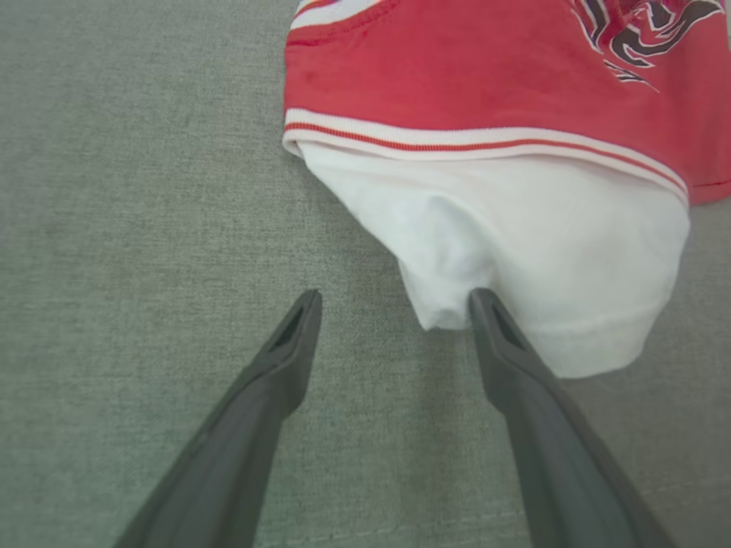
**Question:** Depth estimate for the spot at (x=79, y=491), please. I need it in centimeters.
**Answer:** 9.3

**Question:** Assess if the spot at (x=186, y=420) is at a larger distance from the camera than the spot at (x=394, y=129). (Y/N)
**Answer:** N.

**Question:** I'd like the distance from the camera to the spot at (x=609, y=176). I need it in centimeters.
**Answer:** 13.2

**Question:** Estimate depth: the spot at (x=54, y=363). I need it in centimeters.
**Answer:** 10.4

